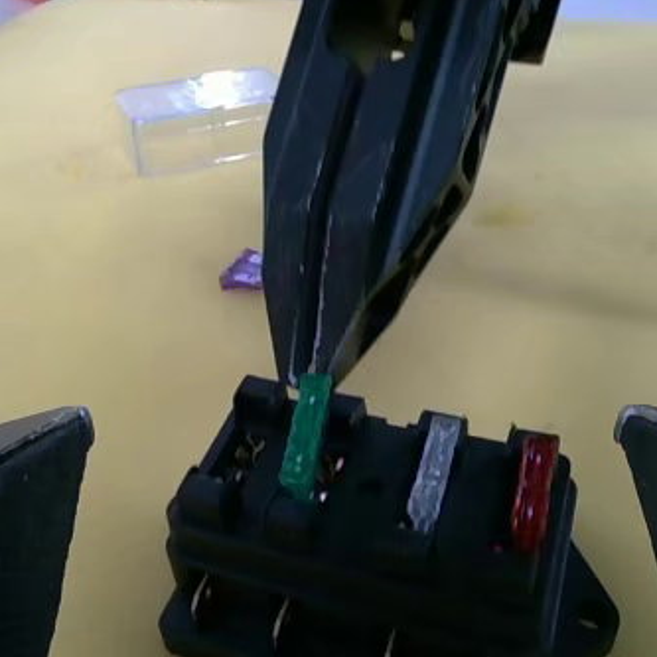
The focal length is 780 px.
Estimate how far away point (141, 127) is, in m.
0.281
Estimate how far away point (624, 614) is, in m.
0.139
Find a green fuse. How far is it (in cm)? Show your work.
Position in the image: (306, 438)
Edge pixels: (295, 496), (316, 374)
Size in pixels = √((316 − 295)² + (496 − 374)²) = 124 px
Physical size ≈ 2.0 cm
Depth = focal length × physical size / size in pixels = 780 × 2.0 / 124 = 12.6 cm
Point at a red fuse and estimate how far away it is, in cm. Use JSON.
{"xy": [533, 488], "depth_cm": 11.7}
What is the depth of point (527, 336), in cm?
20.3
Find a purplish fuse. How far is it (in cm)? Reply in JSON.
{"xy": [241, 269], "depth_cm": 23.2}
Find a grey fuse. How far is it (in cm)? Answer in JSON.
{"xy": [435, 472], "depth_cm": 12.3}
